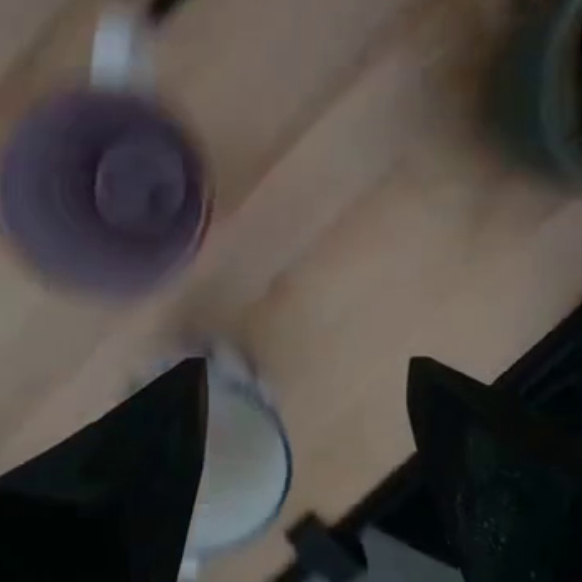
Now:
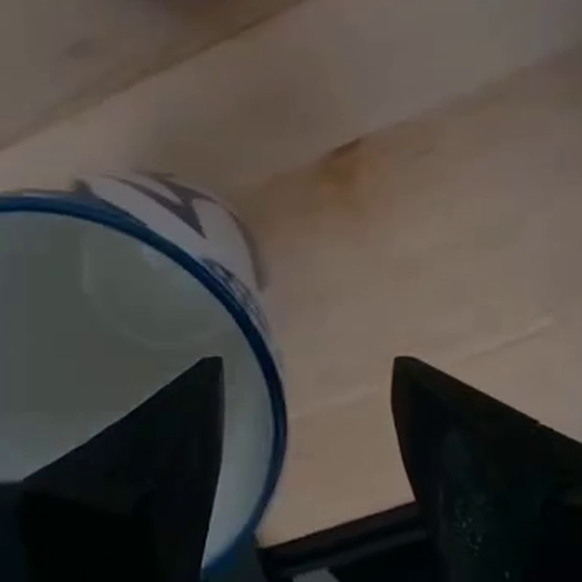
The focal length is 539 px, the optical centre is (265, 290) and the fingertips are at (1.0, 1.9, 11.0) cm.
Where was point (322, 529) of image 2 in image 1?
[345, 515]
